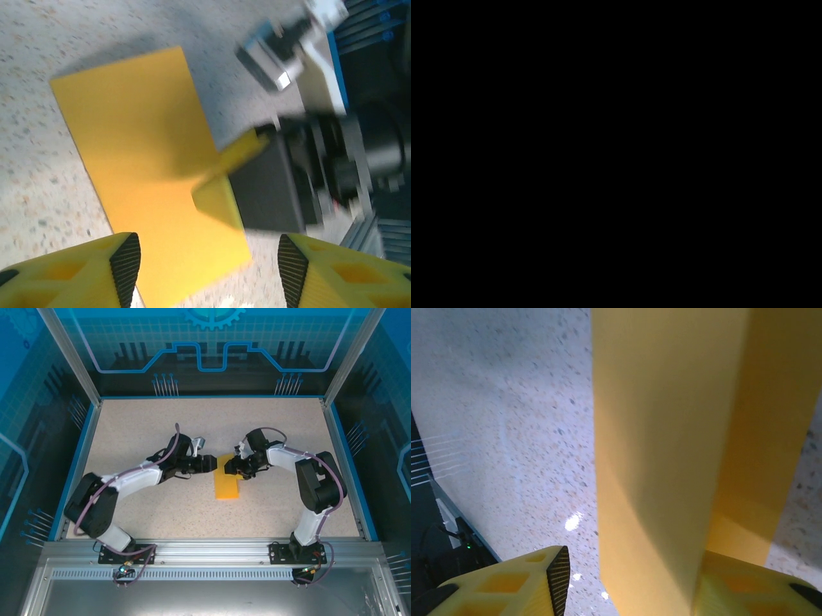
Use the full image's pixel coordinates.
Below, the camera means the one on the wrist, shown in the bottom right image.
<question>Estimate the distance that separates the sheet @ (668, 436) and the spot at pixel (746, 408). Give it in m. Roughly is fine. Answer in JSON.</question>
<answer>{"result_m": 0.03}</answer>
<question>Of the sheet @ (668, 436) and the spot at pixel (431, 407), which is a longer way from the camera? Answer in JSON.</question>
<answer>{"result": "spot at pixel (431, 407)"}</answer>
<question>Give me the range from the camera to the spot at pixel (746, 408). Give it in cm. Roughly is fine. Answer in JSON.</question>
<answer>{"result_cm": 8}</answer>
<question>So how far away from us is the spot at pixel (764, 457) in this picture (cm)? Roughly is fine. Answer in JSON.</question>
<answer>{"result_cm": 9}</answer>
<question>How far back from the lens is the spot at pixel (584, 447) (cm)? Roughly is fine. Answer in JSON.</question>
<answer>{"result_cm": 16}</answer>
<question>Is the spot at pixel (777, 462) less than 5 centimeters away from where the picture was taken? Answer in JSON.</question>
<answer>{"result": false}</answer>
